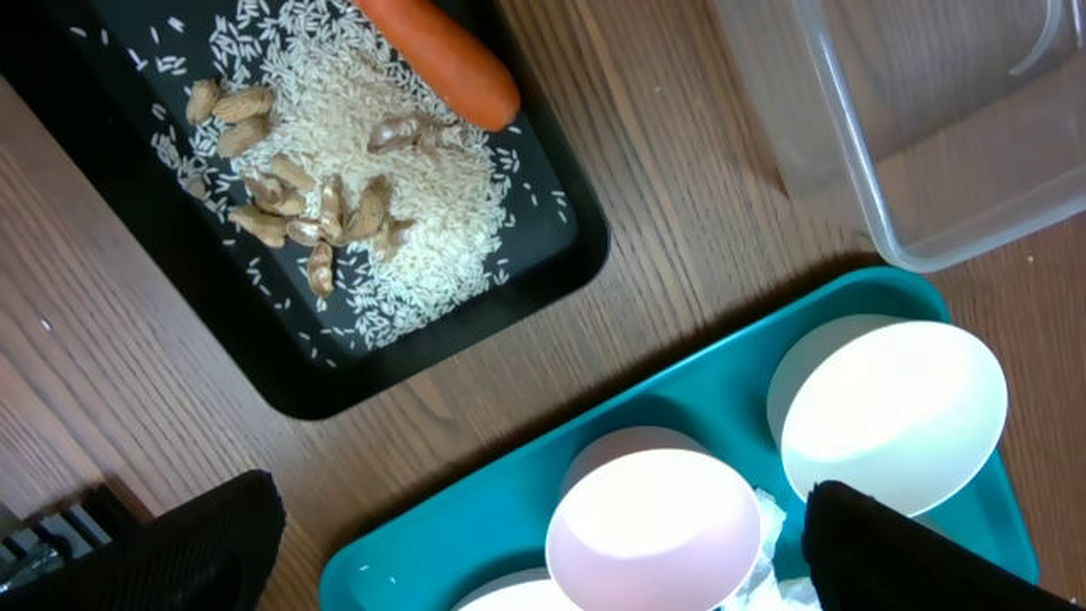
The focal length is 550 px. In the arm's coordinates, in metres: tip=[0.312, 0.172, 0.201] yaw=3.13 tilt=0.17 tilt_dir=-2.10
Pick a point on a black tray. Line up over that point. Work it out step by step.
Black tray: pixel (560, 238)
Spot straight below the gripper: (511, 251)
Offset right in the image ≈ 0.026 m
Offset up in the image ≈ 0.006 m
Image right, in the arm's axes = (cos(yaw), sin(yaw)) = (cos(3.13), sin(3.13)) = (-1.000, 0.012)
Image up, in the arm's axes = (-sin(yaw), cos(yaw)) = (-0.012, -1.000)
Move = offset right · image right + offset up · image up = 0.026 · (-1.000, 0.012) + 0.006 · (-0.012, -1.000) = (-0.026, -0.006) m
Target = tip + move = (0.312, 0.172) + (-0.026, -0.006) = (0.286, 0.166) m
Distance to move = √((-0.026)² + (-0.006)²) = 0.027 m
Lined up before the move (within 0.02 m)? 0.027 ≥ 0.02, so no
